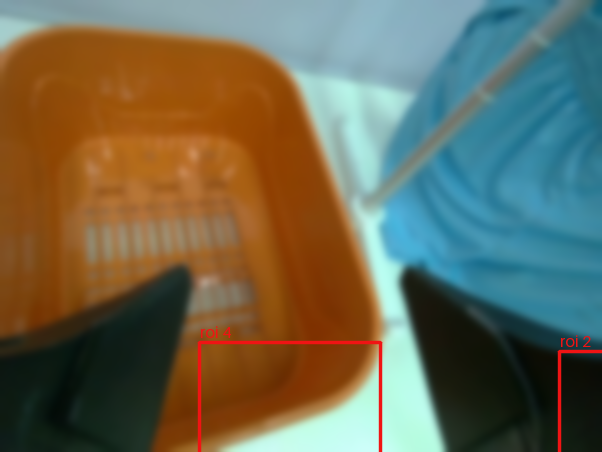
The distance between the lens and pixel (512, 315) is 9 cm.
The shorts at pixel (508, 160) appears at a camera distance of 43 cm.
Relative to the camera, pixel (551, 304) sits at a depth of 41 cm.
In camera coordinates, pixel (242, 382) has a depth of 39 cm.
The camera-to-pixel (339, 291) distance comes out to 35 cm.
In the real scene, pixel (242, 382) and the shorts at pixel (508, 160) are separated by 39 cm, point to point.
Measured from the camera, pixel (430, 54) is 72 cm away.
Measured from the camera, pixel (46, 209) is 38 cm away.
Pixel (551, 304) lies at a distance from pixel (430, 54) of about 53 cm.
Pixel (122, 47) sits 37 cm from the camera.
